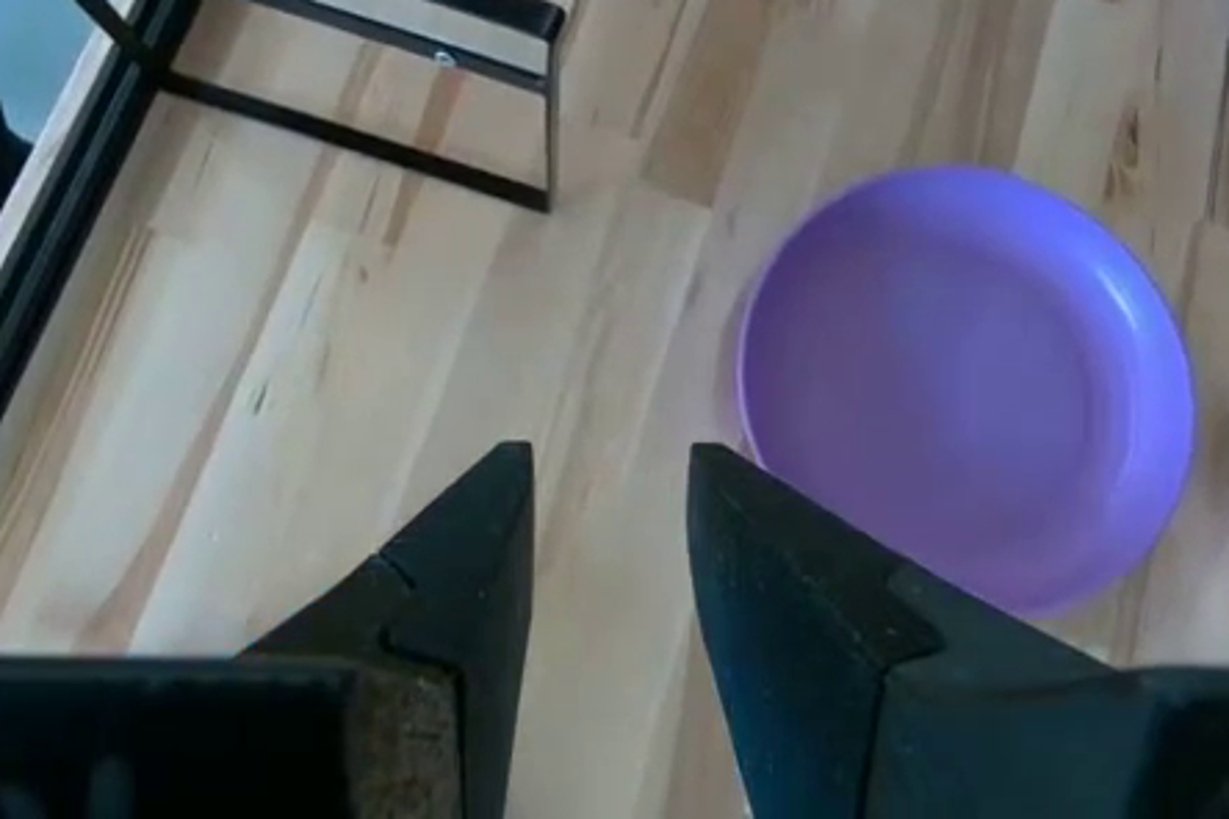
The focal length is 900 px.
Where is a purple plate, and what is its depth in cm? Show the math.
Pixel: (967, 374)
Edge pixels: (779, 254), (1177, 493)
Span in pixels = sqrt((1177 - 779)**2 + (493 - 254)**2) = 464 px
Real span ~ 19.4 cm
Distance from the camera = focal length * real span / span in pixels = 900 * 19.4 / 464 = 37.6 cm
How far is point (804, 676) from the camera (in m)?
0.072
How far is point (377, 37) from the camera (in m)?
0.303
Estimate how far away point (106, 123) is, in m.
0.422
